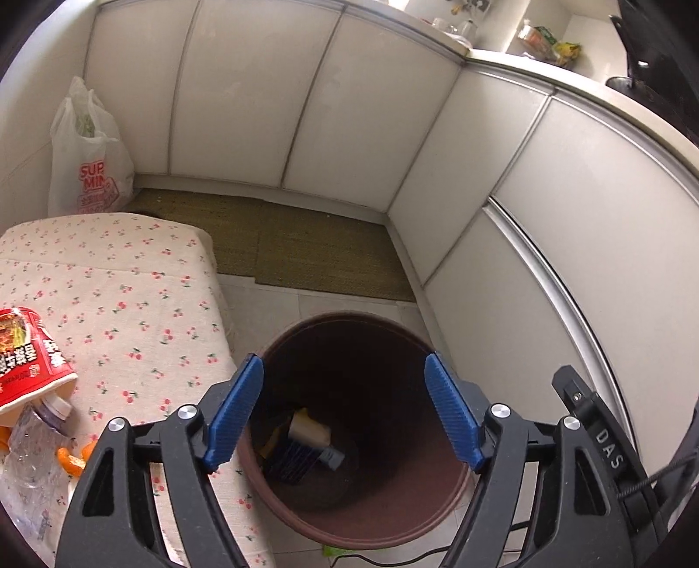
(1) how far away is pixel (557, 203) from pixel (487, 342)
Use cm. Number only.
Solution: 30.9
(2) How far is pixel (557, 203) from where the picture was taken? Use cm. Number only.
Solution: 35.0
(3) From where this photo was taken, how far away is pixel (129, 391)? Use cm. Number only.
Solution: 18.1
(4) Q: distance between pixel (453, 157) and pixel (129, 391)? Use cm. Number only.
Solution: 82.0
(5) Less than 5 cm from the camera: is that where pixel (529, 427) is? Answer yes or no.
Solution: No.
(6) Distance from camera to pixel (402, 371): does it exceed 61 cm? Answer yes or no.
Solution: No.
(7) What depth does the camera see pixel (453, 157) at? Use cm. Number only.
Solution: 63.6
